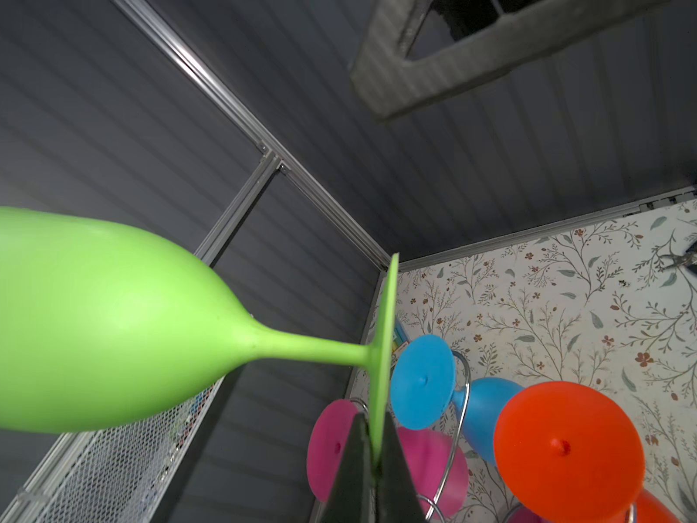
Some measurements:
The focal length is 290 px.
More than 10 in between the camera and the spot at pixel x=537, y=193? Yes.
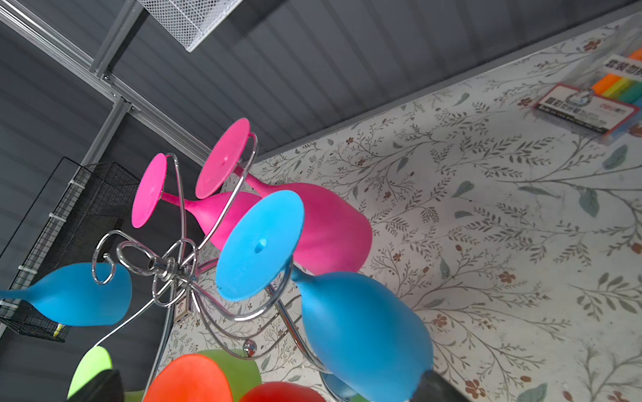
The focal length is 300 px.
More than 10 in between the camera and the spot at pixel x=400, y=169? Yes.
